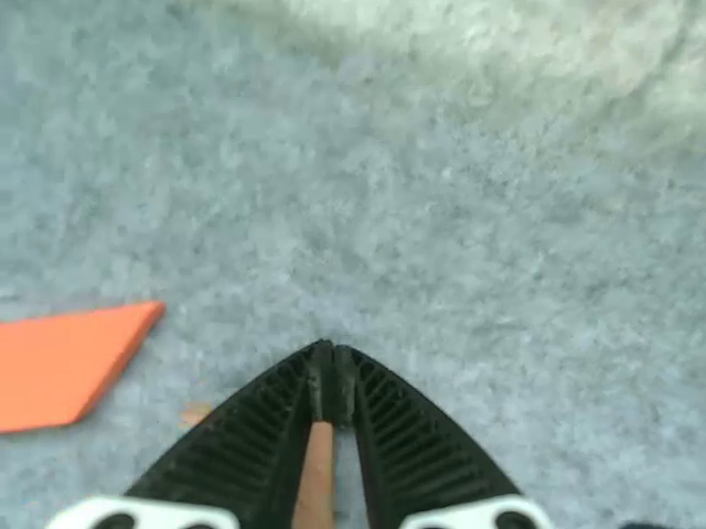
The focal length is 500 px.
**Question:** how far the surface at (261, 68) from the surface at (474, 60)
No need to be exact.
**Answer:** 2 inches.

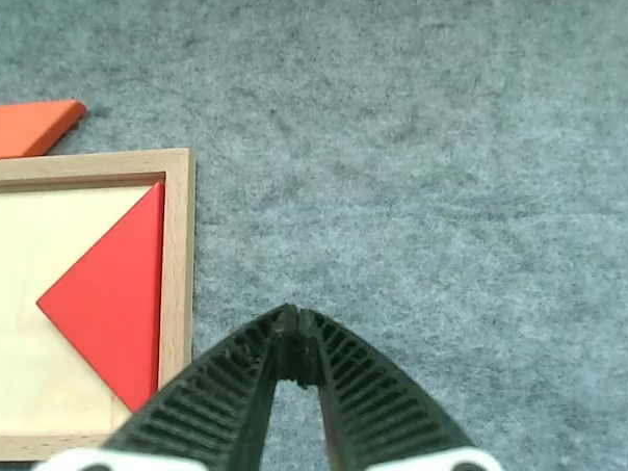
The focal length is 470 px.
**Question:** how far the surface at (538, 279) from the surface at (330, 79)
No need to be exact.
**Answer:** 5 inches.

